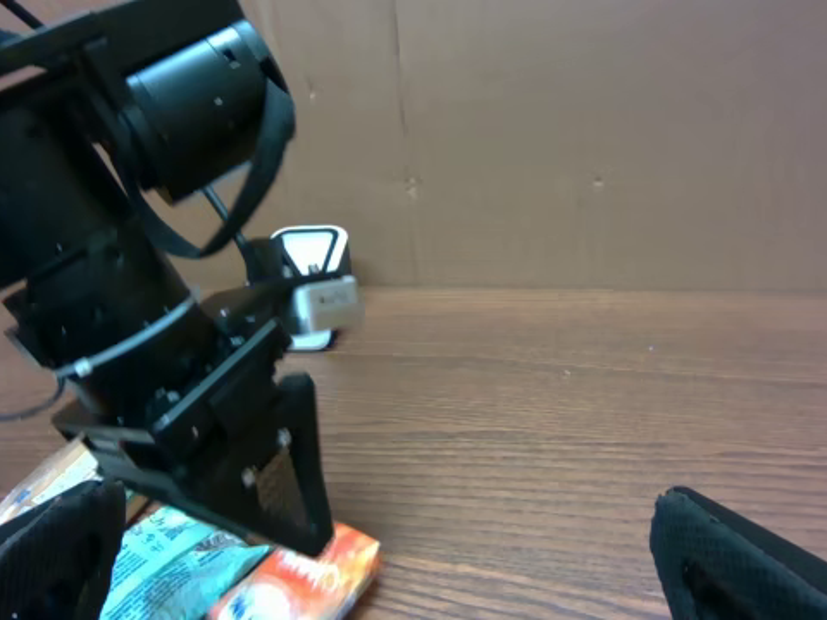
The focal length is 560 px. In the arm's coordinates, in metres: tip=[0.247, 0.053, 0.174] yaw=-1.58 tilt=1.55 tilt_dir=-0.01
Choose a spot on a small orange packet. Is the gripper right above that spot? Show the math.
Small orange packet: pixel (298, 588)
Spot straight below the gripper: below the picture
Gap right in the picture ~ -0.059 m
Gap up in the picture ~ 0.111 m
Picture right, in the arm's axes = (cos(yaw), sin(yaw)) = (cos(-1.58), sin(-1.58)) = (-0.009, -1.000)
Picture up, in the arm's axes = (-sin(yaw), cos(yaw)) = (1.000, -0.009)
Move = gap right * picture right + gap up * picture up = -0.059 * (-0.009, -1.000) + 0.111 * (1.000, -0.009) = (0.112, 0.058) m
New position = tip + move = (0.247, 0.053) + (0.112, 0.058) = (0.359, 0.111) m
Length of the move = sqrt(0.112**2 + 0.058**2) = 0.126 m
Lined up (within 0.02 m)? 0.126 >= 0.02, so no
